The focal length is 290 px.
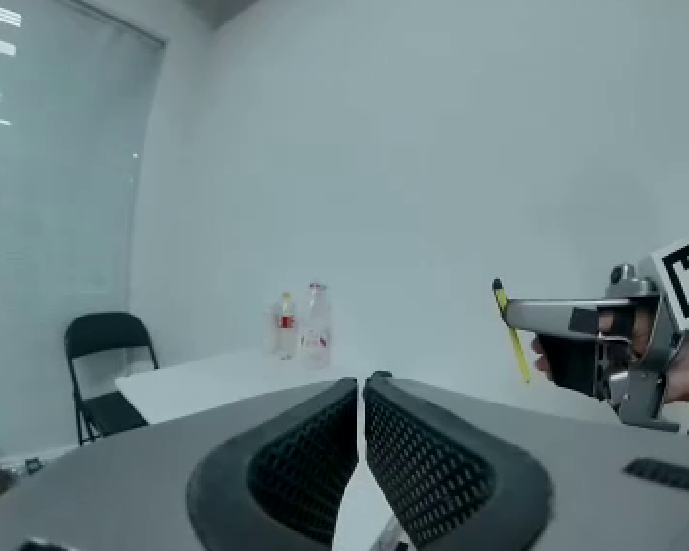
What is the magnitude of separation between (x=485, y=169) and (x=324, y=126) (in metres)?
0.631

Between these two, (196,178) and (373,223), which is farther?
(196,178)

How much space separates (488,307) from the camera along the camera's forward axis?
30.61 inches

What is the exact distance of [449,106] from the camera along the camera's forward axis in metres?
0.795

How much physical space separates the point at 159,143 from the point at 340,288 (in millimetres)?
1411

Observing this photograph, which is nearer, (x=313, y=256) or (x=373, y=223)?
(x=373, y=223)

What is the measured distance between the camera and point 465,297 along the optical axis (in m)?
0.811

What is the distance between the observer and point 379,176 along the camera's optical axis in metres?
0.935

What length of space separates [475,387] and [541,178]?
62.6 centimetres

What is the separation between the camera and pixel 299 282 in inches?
44.20

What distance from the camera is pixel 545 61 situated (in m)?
0.623

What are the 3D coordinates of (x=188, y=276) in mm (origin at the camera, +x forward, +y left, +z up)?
(1540, 863, -20)

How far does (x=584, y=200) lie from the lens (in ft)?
2.030

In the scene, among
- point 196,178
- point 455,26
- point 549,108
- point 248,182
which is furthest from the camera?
point 196,178

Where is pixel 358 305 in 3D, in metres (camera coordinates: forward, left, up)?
(0.999, -0.046, -0.103)

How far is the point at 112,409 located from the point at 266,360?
2.823 ft

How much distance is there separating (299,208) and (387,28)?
795mm

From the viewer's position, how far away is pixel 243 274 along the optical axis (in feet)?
4.244

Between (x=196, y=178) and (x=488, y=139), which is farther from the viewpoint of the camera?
(x=196, y=178)

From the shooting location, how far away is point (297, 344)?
111.8cm

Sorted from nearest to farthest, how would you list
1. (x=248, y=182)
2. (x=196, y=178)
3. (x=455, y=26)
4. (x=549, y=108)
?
(x=549, y=108) < (x=455, y=26) < (x=248, y=182) < (x=196, y=178)

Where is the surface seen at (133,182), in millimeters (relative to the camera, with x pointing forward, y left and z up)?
(1404, 1187, 487)

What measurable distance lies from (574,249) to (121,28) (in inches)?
92.84
